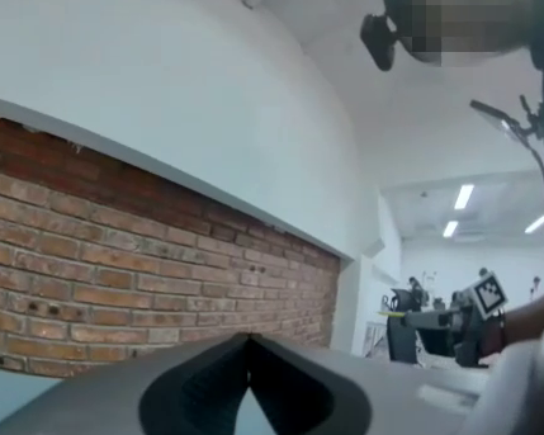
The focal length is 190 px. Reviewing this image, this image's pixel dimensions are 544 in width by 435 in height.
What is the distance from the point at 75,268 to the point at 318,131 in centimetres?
145.6

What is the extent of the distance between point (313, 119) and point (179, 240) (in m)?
1.153

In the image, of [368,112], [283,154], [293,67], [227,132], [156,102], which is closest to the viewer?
[156,102]

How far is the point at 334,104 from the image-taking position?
1.742 m

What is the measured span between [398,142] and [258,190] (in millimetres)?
1956

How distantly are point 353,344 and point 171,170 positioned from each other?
5.804 feet

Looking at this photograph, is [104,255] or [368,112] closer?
[104,255]

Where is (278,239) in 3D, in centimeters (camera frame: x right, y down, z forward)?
(3.5, 11.4, 102.5)

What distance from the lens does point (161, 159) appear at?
1.497 ft

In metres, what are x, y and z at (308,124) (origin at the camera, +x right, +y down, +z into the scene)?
(0.237, -0.582, 1.181)

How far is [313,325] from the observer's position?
1256 millimetres

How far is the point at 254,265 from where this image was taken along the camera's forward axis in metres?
0.865

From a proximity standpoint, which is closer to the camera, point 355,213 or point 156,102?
point 156,102

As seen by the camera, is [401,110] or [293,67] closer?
[293,67]

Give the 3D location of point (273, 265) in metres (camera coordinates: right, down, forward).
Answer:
(0.009, 0.247, 0.969)

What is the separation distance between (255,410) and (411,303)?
48.97 inches

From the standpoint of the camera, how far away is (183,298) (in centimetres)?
57.5

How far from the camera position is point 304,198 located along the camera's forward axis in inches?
39.37

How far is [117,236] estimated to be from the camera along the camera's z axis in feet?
1.464

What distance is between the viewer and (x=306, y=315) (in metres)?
1.186

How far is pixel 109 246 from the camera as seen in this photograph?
0.425m

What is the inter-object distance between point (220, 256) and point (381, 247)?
1.641m

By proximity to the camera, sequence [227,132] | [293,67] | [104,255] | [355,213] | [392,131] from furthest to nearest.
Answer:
[392,131] > [355,213] > [293,67] > [227,132] > [104,255]
